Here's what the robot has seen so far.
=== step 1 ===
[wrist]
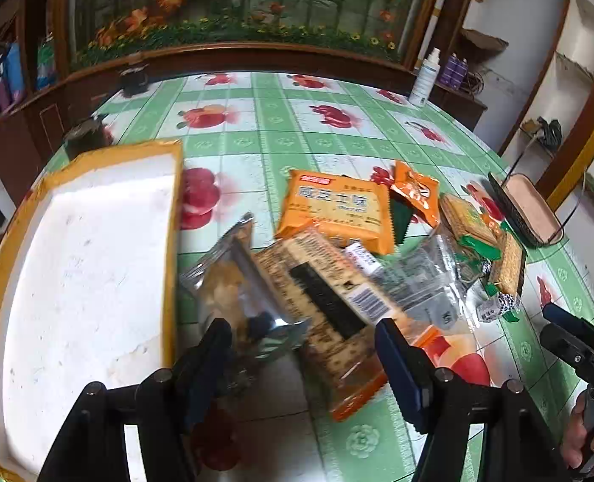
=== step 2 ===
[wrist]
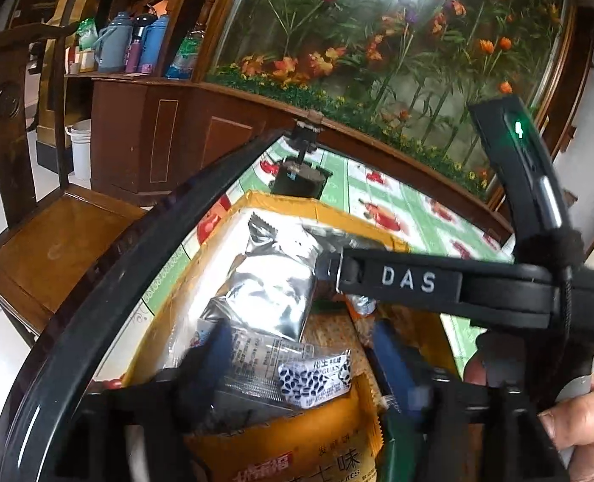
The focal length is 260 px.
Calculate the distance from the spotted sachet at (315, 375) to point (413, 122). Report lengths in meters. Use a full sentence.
In the real scene, the spotted sachet at (315, 375) and point (413, 122) are separated by 1.408 m, point to point.
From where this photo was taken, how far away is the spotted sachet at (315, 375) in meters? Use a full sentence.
The picture puts the spotted sachet at (315, 375) at a depth of 0.112 m.
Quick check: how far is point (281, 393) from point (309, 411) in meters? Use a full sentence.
The actual distance between point (281, 393) and point (309, 411) is close to 0.016 m.
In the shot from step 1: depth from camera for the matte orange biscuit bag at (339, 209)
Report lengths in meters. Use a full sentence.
From where the picture was taken, the matte orange biscuit bag at (339, 209) is about 0.214 m away.
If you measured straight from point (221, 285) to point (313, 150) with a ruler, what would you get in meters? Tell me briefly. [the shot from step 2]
Straight-line distance, point (221, 285) to point (313, 150): 0.458 m.
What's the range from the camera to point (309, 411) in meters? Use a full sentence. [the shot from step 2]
By my estimate, point (309, 411) is 0.101 m from the camera.
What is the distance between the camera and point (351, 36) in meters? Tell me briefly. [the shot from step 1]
The camera is separated from point (351, 36) by 1.018 m.
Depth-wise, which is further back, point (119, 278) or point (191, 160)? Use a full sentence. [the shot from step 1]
As for point (119, 278) and point (191, 160), the farther away is point (191, 160).
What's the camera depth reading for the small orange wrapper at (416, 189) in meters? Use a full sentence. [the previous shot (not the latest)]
From where the picture was taken, the small orange wrapper at (416, 189) is about 0.270 m away.
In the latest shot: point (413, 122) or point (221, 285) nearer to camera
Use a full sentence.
Of point (413, 122) and point (221, 285), nearest the camera position is point (221, 285).
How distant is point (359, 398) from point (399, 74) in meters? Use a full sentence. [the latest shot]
The vector from point (399, 74) to point (359, 398) has a length of 1.391 m.
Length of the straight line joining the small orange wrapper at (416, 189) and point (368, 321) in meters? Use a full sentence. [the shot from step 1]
The actual distance between the small orange wrapper at (416, 189) and point (368, 321) is close to 0.192 m.
